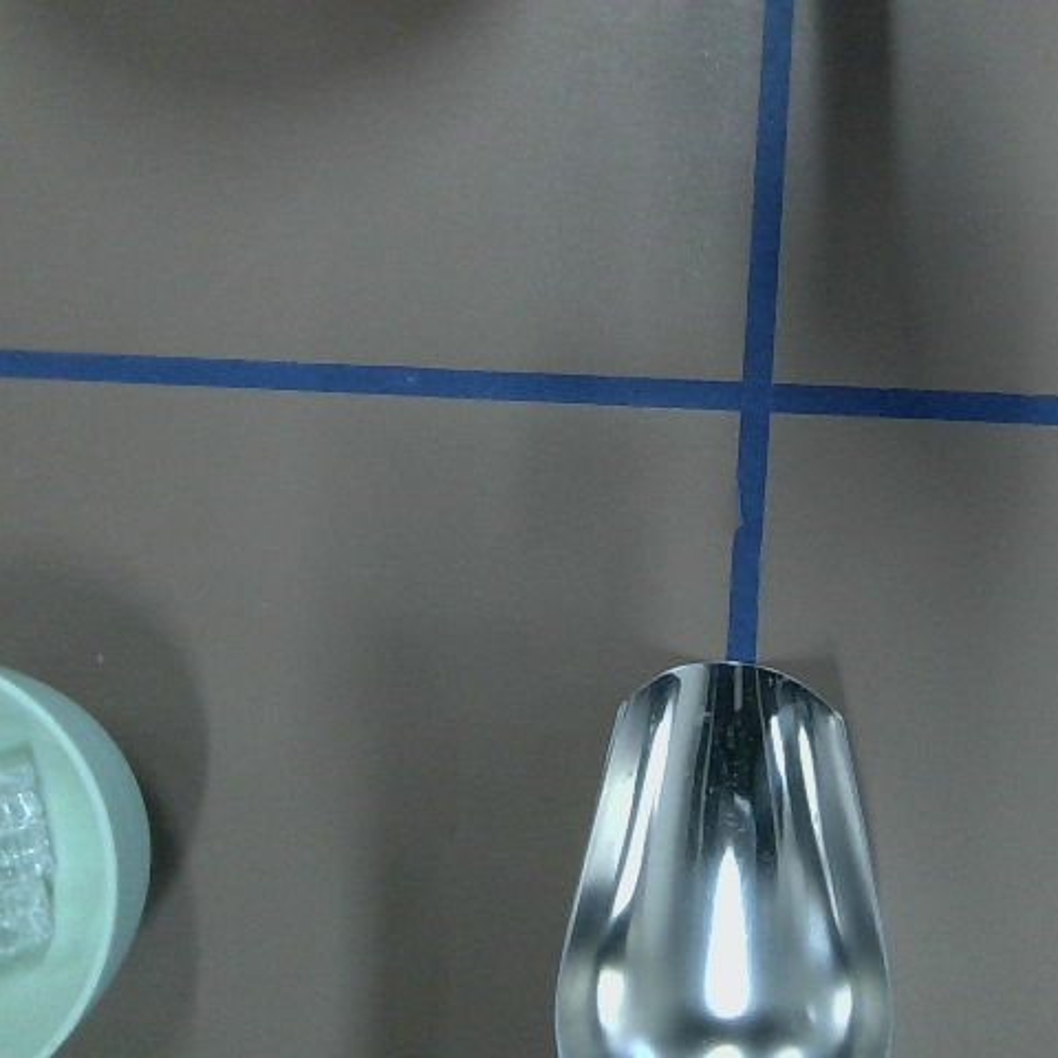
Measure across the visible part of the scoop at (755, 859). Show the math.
Real span ~ 9.0 cm
Edges: (585, 859), (871, 859)
Apparent span = 871 - 585 = 286 px
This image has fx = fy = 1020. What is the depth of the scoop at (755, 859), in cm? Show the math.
Distance = focal length * real span / apparent span = 1020 * 9.0 / 286 = 32.1 cm
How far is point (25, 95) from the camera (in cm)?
36.9
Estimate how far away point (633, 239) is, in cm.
35.3
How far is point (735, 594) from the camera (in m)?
0.345
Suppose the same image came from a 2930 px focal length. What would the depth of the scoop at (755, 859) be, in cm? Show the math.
Distance = focal length * real span / apparent span = 2930 * 9.0 / 286 = 92.2 cm
